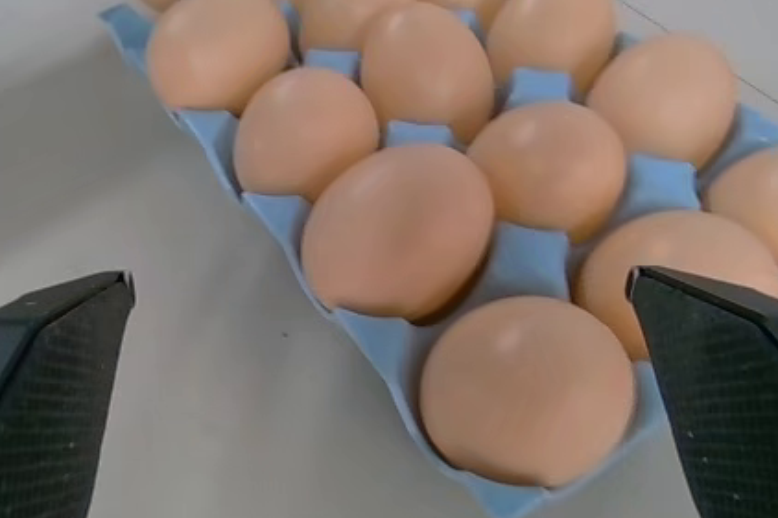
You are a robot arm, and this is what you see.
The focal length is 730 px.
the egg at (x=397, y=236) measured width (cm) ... 5
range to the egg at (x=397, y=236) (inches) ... 7
